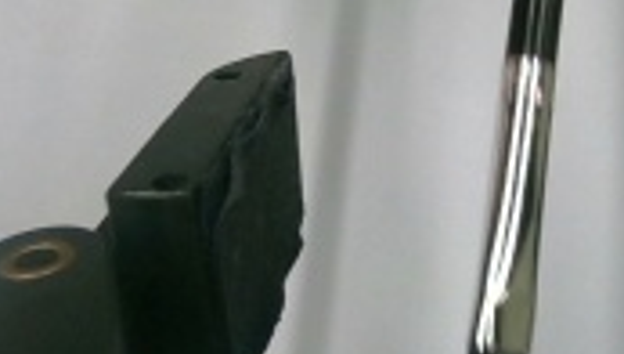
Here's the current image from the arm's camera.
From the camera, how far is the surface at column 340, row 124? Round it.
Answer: Depth: 21 centimetres.
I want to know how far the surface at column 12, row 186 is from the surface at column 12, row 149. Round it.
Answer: Roughly 1 centimetre.
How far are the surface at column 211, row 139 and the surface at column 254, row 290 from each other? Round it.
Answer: I get 2 centimetres.
